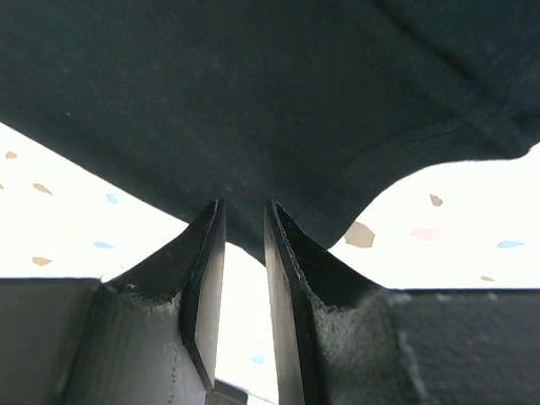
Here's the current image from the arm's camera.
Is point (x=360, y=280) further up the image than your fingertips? No.
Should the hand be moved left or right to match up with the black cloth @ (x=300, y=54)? Right, that's it.
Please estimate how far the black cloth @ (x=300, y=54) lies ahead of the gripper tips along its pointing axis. 1.3 inches in the pointing direction.
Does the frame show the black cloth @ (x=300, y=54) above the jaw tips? Yes.
